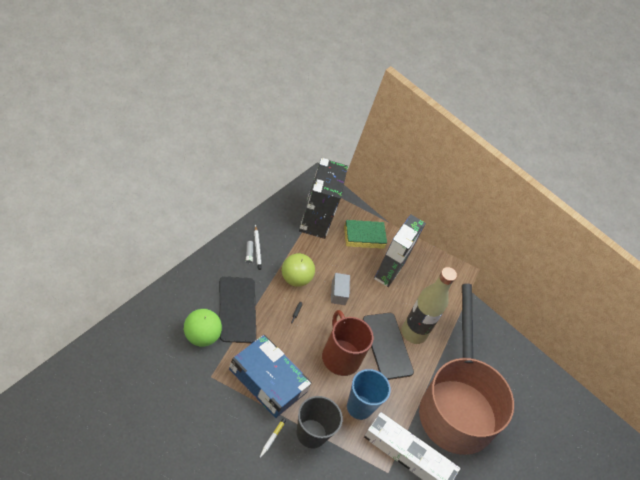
Input: Measure the sponge at pixel [365, 234] for me, longest side.
Output: 0.3 feet
Input: What depth would a depth sensor at the camera report for the cup at pixel [369, 392]?
Output: 6.4 feet
Input: Width of the cup at pixel [369, 392] greater than 0.21 feet? Answer yes or no.
Output: Yes
Input: Identify whichever of the sponge at pixel [365, 234] and the box at pixel [409, 450] lies farther from the camera.
Output: The sponge
Input: What's the distance to the pot at pixel [466, 397] from the camera position?
Output: 6.6 feet
